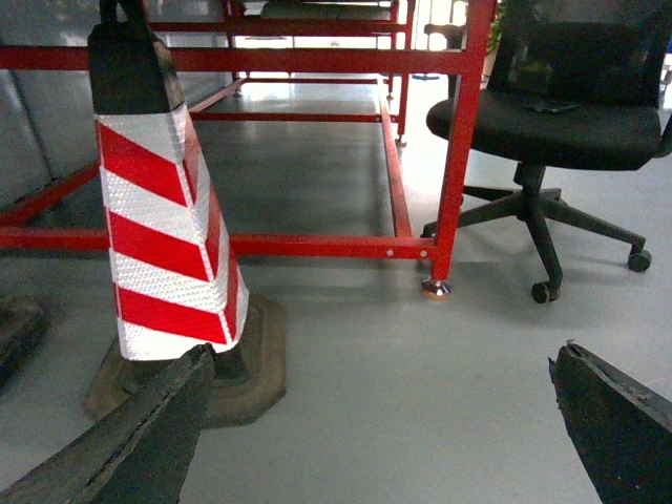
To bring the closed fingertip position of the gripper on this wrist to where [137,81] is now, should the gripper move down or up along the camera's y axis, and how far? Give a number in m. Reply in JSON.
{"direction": "up", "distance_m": 0.267}

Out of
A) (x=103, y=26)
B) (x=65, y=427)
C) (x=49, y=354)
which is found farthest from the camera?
(x=49, y=354)

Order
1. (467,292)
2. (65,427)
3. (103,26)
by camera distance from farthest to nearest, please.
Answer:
(467,292) > (65,427) > (103,26)

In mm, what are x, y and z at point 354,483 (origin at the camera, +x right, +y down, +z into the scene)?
(19, 353, 661)

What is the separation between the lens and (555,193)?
1.447m

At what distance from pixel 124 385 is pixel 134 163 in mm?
416

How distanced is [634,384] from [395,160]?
1.534 meters

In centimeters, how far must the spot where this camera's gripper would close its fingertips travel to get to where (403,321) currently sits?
90.9

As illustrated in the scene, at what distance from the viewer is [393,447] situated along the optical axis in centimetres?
71.5

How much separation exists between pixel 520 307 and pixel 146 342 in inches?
33.18

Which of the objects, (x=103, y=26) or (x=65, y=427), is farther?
(x=65, y=427)

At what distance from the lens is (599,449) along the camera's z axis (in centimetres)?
8.3

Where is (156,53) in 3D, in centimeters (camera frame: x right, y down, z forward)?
(-25.1, -28.3, 56.7)

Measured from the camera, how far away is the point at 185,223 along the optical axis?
65.2cm

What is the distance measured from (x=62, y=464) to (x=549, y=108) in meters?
1.163

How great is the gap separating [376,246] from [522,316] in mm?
391

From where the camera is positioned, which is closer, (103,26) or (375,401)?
(103,26)

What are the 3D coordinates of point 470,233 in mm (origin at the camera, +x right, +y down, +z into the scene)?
(422, -89, 1375)

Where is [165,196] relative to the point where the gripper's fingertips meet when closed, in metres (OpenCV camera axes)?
(-0.275, -0.119, 0.529)

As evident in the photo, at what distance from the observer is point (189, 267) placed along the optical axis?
68.2 centimetres

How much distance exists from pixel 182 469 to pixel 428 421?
0.738 m

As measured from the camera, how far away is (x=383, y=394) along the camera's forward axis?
0.810 meters

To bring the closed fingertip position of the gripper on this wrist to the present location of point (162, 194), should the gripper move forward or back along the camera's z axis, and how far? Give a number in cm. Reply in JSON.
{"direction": "forward", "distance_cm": 52.8}

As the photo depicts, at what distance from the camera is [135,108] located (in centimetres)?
57.9

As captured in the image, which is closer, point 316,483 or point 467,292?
point 316,483

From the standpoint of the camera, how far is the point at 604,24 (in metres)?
1.078

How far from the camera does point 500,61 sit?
49.14 inches
